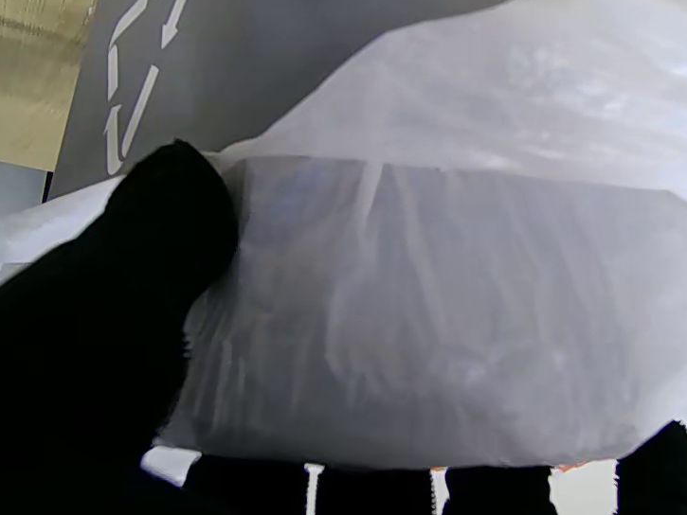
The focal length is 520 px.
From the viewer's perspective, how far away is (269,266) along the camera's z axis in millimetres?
87

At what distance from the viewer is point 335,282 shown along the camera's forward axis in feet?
0.283

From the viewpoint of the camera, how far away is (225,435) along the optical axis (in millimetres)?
88

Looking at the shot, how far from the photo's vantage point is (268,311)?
8.7 cm

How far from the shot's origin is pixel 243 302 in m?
0.087

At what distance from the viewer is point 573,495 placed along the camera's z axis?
0.361 m

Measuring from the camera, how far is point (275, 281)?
0.087 m

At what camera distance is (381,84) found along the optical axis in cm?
9.3
